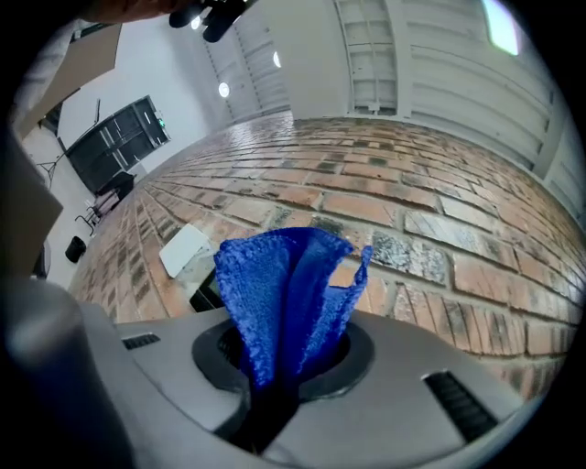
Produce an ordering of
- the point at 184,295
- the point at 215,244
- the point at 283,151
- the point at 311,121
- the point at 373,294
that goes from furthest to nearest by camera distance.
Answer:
the point at 311,121, the point at 283,151, the point at 215,244, the point at 184,295, the point at 373,294

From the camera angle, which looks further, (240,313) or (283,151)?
(283,151)

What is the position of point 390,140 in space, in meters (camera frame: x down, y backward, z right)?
(-0.305, -0.358, 0.322)

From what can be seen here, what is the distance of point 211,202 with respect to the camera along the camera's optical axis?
0.298 metres

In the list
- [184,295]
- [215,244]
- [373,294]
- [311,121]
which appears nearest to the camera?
[373,294]

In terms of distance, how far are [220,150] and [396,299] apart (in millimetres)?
1018

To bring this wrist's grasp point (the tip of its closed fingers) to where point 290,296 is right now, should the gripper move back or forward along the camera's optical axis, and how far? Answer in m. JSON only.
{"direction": "back", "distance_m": 0.035}

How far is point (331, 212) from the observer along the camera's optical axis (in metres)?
0.196

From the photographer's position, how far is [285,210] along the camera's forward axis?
221 millimetres

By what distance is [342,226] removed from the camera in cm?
17.7

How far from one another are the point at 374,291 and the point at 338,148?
1.255 feet

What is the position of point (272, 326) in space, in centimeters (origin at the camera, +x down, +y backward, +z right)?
(5.0, -6.4, -1.1)

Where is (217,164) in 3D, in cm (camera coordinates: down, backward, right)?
(-29.1, -51.9, -32.9)

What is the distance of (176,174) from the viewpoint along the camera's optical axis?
694 mm

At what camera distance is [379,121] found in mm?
586

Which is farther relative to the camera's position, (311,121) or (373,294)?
(311,121)

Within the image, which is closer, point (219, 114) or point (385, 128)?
point (385, 128)

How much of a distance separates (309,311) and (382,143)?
1.644 feet

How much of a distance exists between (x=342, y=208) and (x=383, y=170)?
0.153 meters

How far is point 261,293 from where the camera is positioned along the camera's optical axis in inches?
2.67

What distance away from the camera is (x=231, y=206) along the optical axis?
0.264m

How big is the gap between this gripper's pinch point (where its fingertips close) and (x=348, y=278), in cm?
6.8

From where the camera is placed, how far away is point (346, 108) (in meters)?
0.745

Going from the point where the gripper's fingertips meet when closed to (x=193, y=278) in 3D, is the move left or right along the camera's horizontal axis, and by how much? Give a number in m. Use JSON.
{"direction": "left", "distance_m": 0.134}

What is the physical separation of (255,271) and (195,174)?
679mm

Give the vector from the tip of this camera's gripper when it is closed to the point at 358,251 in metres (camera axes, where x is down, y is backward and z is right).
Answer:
(-0.031, -0.043, 0.081)
